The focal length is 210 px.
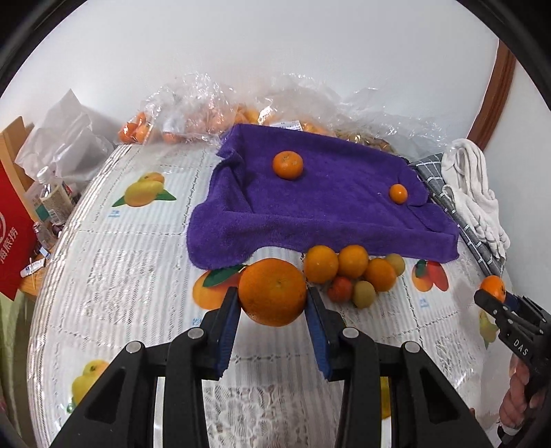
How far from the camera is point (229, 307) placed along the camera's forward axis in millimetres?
98

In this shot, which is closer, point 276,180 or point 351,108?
point 276,180

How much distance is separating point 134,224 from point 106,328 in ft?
0.39

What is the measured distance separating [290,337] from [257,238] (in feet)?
0.30

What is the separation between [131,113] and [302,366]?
57.6 cm

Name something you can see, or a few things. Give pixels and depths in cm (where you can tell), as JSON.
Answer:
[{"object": "mandarin", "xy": [288, 164], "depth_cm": 25.9}, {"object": "red bag", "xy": [13, 238]}, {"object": "small orange fruit", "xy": [398, 194], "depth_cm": 28.4}, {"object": "purple towel", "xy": [328, 207], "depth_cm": 25.8}]

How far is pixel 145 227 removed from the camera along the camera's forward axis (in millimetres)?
201

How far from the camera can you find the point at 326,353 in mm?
71

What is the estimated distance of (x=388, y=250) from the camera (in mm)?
224

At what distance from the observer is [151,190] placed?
0.23 m

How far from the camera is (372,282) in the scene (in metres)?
0.19

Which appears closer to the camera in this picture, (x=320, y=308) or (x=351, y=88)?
(x=320, y=308)

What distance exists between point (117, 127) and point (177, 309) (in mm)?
508

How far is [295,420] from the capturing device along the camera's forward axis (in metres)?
0.12

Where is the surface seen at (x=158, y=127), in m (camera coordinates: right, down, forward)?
(-0.186, -0.183, 0.276)

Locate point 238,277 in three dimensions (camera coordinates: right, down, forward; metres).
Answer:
(-0.030, 0.035, 0.186)

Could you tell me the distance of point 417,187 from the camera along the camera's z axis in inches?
11.97

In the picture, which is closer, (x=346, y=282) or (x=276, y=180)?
(x=346, y=282)
